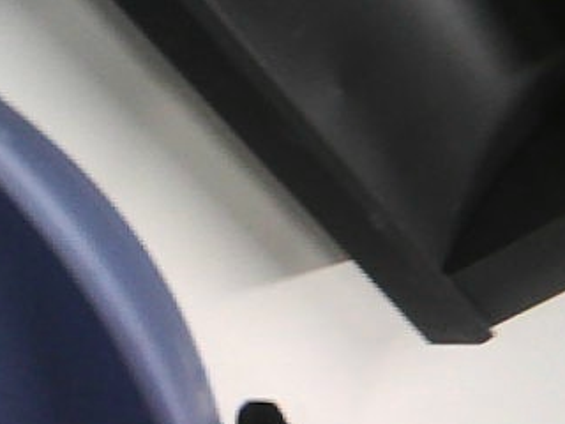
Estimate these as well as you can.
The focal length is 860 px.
Give me the depth of the point at <276, 6>.
Options: 144 millimeters | 302 millimeters | 635 millimeters
Answer: 302 millimeters
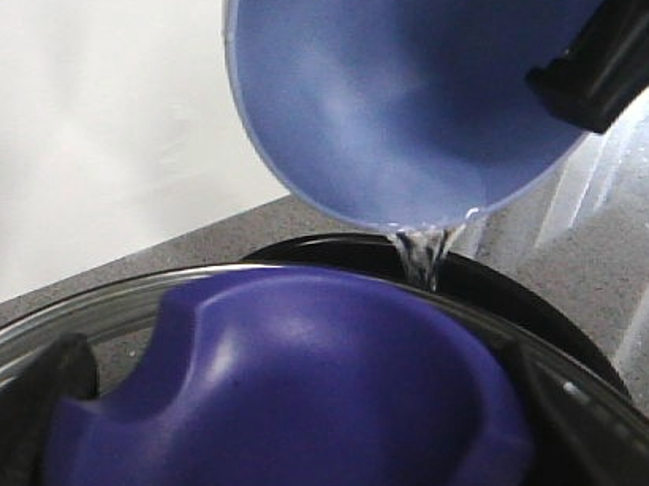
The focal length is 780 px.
Give me the depth of the point at <594, 244>.
Options: 2670 millimeters | 686 millimeters | 1354 millimeters
Answer: 686 millimeters
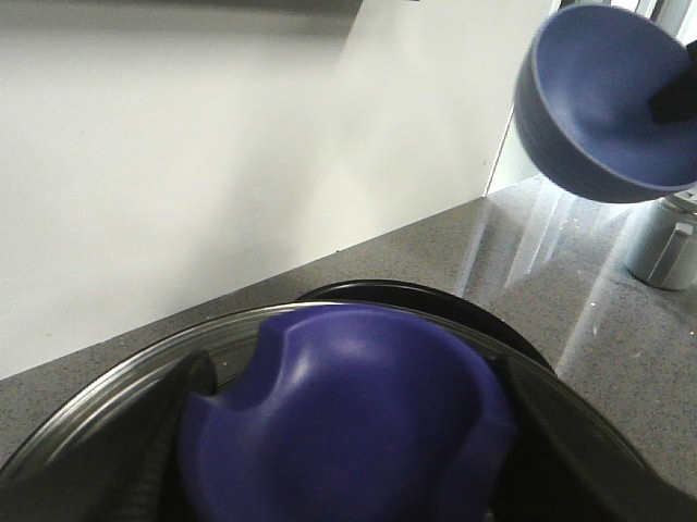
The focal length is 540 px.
Give me the depth of the point at <288, 477>.
Options: 52 millimeters | 88 millimeters | 148 millimeters | 31 millimeters
Answer: 88 millimeters
